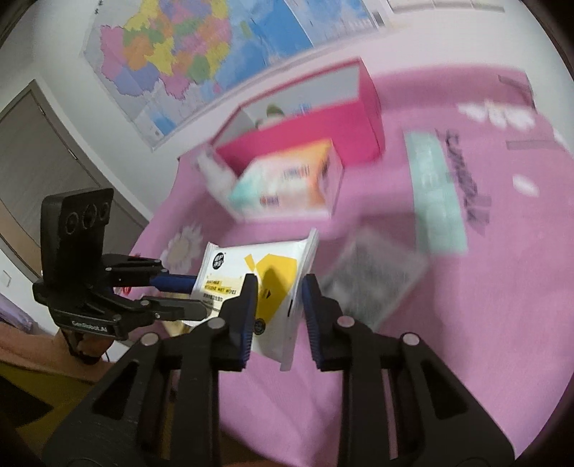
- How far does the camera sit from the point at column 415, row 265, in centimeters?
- 15.8cm
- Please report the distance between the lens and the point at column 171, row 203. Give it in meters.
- 0.576m
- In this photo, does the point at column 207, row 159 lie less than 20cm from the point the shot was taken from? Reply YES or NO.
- NO
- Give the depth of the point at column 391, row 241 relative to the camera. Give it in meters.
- 0.184m
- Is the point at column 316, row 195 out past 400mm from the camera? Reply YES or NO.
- NO
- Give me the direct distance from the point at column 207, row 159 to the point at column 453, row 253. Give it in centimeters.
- 29.8cm
